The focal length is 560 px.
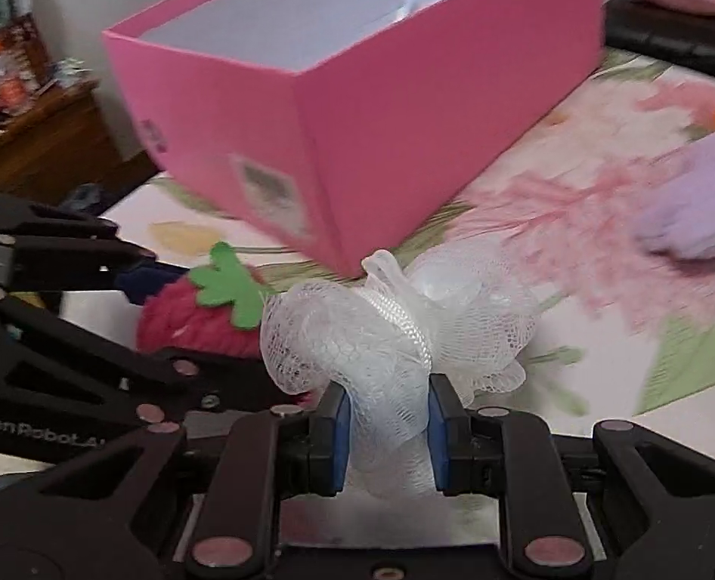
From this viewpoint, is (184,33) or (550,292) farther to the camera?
(184,33)

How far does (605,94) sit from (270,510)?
1.236ft

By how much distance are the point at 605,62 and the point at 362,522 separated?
37.8cm

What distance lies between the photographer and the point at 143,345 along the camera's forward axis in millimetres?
186

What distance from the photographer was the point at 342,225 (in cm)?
24.5

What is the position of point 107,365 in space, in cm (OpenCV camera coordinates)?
(-6.8, 2.1, 14.2)

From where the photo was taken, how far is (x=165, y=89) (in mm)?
276

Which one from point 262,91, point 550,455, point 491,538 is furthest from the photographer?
point 262,91

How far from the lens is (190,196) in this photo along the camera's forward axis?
349mm

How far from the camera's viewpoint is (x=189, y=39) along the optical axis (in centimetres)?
34.8

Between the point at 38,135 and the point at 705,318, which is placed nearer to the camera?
the point at 705,318

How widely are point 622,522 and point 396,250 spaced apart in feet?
0.71

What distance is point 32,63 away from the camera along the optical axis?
3.517ft

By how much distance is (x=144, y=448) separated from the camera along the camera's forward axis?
8.4 cm

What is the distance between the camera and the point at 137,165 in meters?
1.30

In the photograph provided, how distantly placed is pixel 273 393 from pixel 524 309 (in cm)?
8.1

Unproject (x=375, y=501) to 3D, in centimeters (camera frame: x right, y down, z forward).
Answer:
(0.6, 7.5, 18.9)

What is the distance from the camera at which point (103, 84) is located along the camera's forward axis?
1.43 metres

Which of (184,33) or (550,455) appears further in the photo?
(184,33)

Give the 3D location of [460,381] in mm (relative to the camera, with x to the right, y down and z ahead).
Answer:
(28, 25, 149)

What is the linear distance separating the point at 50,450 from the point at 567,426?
0.17 m

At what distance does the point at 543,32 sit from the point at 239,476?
31.1 centimetres

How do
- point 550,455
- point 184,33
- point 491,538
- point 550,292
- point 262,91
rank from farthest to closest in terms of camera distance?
point 184,33 → point 550,292 → point 262,91 → point 491,538 → point 550,455
